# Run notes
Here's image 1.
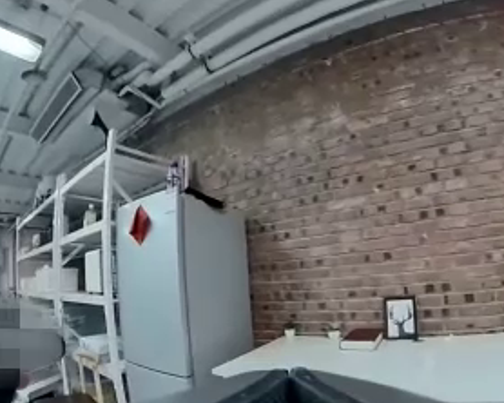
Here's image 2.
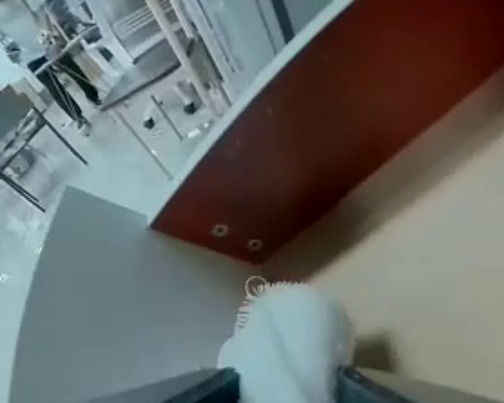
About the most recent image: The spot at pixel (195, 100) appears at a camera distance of 1.56 meters.
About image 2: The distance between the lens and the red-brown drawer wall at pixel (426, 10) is 0.11 meters.
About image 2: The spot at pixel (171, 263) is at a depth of 0.18 meters.
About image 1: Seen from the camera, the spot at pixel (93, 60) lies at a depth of 2.14 meters.
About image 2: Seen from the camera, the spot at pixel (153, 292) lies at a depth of 0.17 meters.
